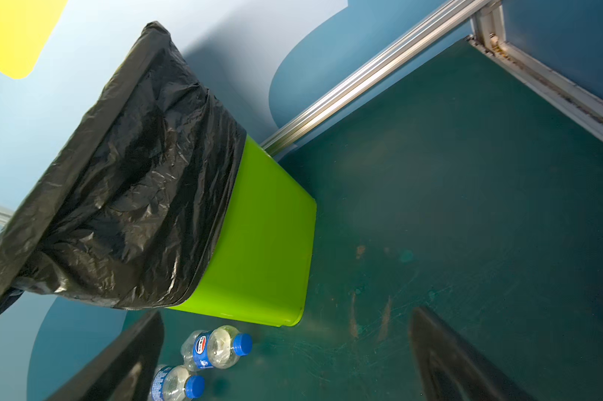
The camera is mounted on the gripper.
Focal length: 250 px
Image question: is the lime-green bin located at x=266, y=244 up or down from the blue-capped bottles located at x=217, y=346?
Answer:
up
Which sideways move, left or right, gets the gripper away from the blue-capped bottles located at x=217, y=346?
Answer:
right
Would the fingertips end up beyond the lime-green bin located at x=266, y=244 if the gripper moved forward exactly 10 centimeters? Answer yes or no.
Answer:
no
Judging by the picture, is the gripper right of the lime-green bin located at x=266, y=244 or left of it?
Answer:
right
